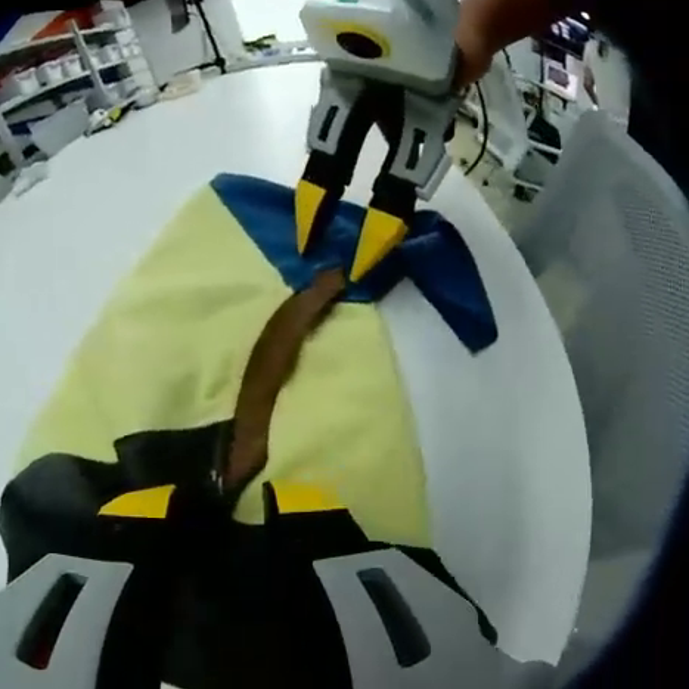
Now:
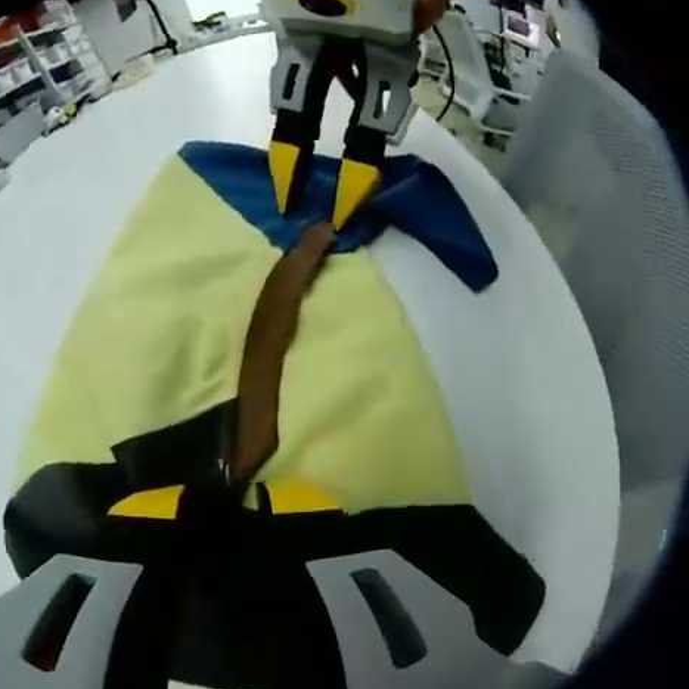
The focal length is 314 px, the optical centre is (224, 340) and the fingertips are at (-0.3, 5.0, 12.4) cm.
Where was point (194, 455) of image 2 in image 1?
[191, 465]
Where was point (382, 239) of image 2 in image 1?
[393, 294]
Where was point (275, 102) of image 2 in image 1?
[310, 142]
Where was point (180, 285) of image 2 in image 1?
[195, 308]
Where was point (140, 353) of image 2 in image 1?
[149, 365]
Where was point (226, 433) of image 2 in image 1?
[221, 448]
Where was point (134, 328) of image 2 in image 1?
[148, 344]
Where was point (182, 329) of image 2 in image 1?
[191, 350]
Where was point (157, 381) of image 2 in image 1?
[160, 394]
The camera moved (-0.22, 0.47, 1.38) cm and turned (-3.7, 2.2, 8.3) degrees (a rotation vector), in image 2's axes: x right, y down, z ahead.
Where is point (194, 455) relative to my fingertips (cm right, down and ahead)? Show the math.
Same point in image 1: (191, 465)
Lens distortion: small
Without the rotation = (191, 465) rotated by (3.7, -2.2, -8.3) degrees = (196, 447)
Shift in y = 447 - 455 = -8 px, too small to triangulate
Depth ≈ 12.7 cm
Right of the camera ≈ -1.3 cm
Down from the camera ≈ 4.9 cm
From the fingertips = (right, down, depth) - fingertips = (-1.3, 4.9, 12.7) - (-0.3, 5.0, 12.4) = (-1.0, -0.1, 0.3) cm
Between the fingers? yes
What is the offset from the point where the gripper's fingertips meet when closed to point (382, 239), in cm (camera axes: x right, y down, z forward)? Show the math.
Same point in image 1: (393, 294)
Lens distortion: too large to triangulate
Depth ≈ 16.7 cm
Right of the camera ≈ 9.6 cm
Down from the camera ≈ -6.1 cm
From the fingertips = (right, down, depth) - fingertips = (9.6, -6.1, 16.7) - (-0.3, 5.0, 12.4) = (9.9, -11.1, 4.3) cm
Between the fingers? no
